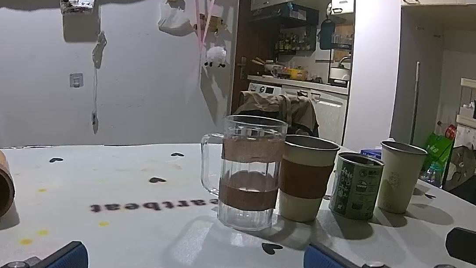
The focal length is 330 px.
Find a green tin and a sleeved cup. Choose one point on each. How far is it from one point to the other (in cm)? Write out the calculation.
Green tin: at (357, 186), depth: about 41.9 cm
Sleeved cup: at (306, 184), depth: about 39.8 cm
Offset across the image: about 8.5 cm
Depth offset = 41.9 - 39.8 = 2.1 cm
Distance = sqrt(offset across the image^2 + depth offset^2) = sqrt(8.5^2 + 2.1^2) = 8.8 cm
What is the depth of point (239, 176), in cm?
37.5
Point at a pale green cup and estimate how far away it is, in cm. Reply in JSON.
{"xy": [399, 177], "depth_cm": 43.2}
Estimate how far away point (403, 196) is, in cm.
44.1
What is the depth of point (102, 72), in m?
1.237
